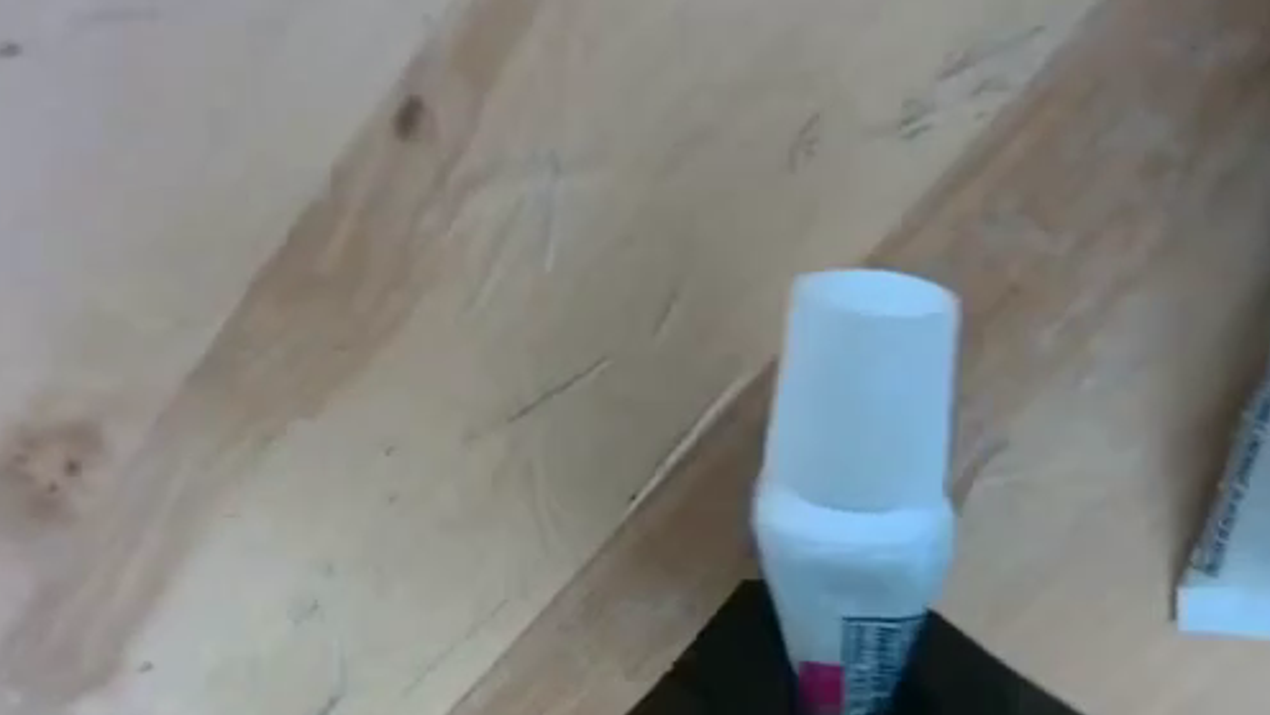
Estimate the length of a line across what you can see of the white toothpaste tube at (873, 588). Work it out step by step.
Physical size: about 1.7 cm
Opposite edges: (769, 586), (938, 590)
Size in the image = sqrt((938 - 769)^2 + (590 - 586)^2) = 169 px
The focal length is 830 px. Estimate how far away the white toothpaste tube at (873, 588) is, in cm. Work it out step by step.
Depth = focal length * physical size / size in the image = 830 * 1.7 / 169 = 8.3 cm
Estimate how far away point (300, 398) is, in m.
0.087
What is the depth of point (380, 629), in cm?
10.1
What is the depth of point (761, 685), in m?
0.072
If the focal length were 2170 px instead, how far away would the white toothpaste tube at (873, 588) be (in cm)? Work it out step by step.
Depth = focal length * physical size / size in the image = 2170 * 1.7 / 169 = 21.8 cm
